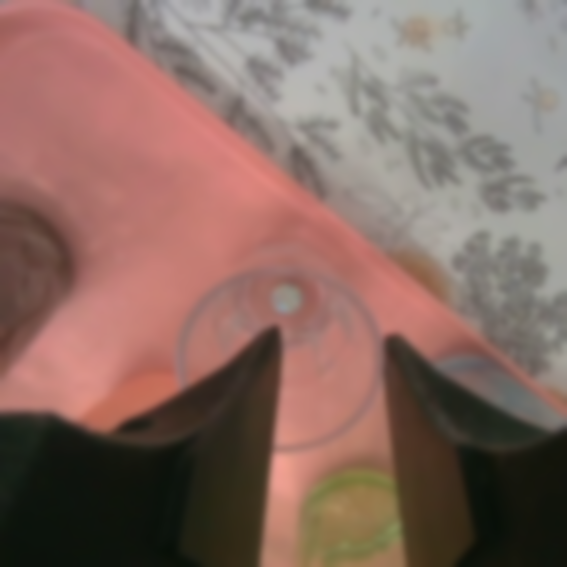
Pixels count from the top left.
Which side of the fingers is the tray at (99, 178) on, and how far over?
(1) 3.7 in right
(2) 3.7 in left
(2) 3.7 in left
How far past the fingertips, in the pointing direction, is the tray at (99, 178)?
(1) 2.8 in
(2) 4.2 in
(1) 2.8 in
